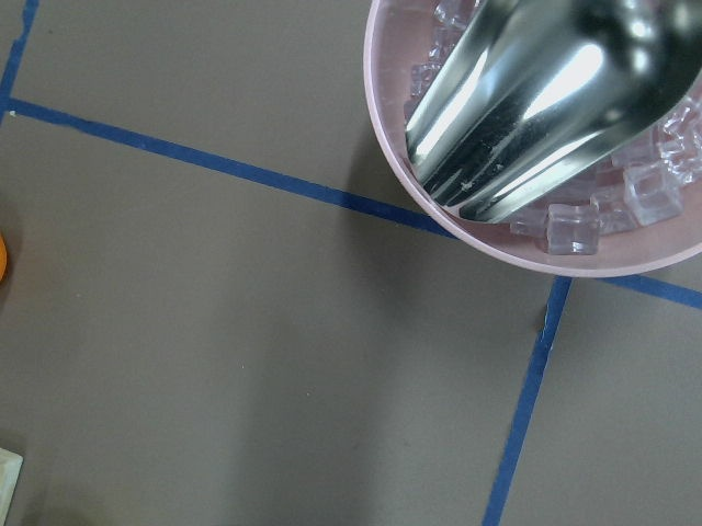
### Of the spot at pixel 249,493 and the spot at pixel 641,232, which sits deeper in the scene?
spot at pixel 249,493

